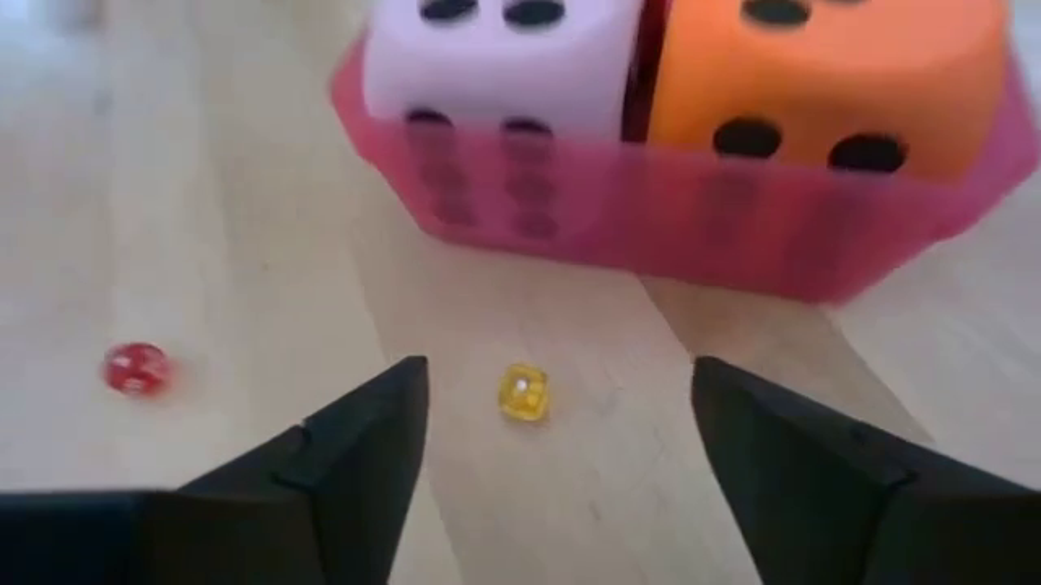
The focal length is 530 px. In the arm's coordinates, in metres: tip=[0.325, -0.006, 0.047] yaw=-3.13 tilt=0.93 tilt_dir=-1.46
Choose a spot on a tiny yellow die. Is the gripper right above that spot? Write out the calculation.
Tiny yellow die: at (521, 392)
Spot straight below the gripper: (579, 461)
Offset right in the picture ≈ -0.018 m
Offset up in the picture ≈ 0.020 m
Picture right, in the arm's axes = (cos(yaw), sin(yaw)) = (cos(-3.13), sin(-3.13)) = (-1.000, -0.012)
Picture up, in the arm's axes = (-sin(yaw), cos(yaw)) = (0.012, -1.000)
Move = offset right × picture right + offset up × picture up = -0.018 × (-1.000, -0.012) + 0.020 × (0.012, -1.000) = (0.018, -0.020) m
Goal = tip + move = (0.325, -0.006) + (0.018, -0.020) = (0.343, -0.026) m
Length of the move = √(0.018² + (-0.020)²) = 0.027 m
Lined up (within 0.02 m)? 0.027 ≥ 0.02, so no
